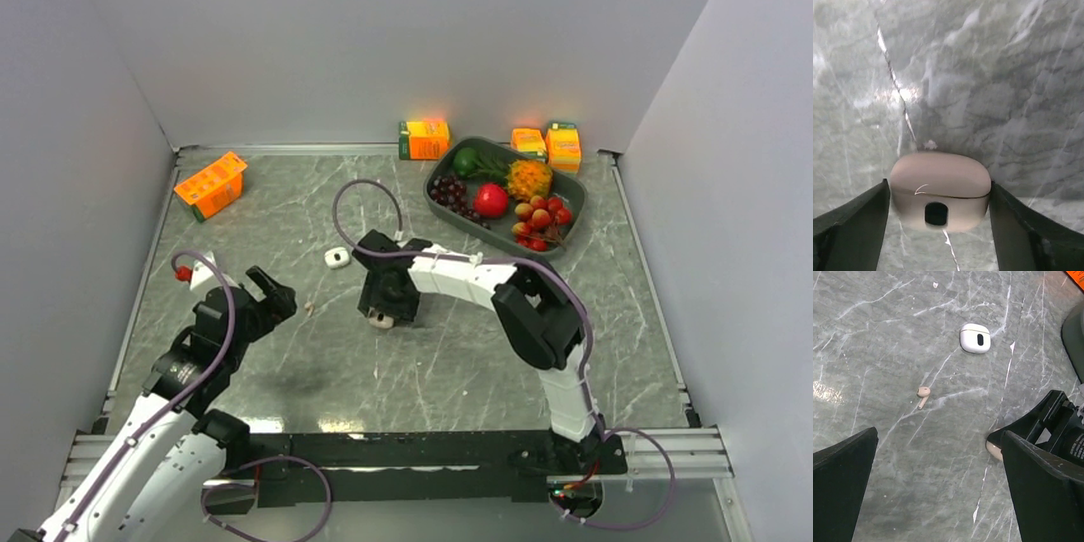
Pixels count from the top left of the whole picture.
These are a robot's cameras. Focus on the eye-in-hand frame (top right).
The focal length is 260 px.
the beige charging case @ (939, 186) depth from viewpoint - 128 millimeters
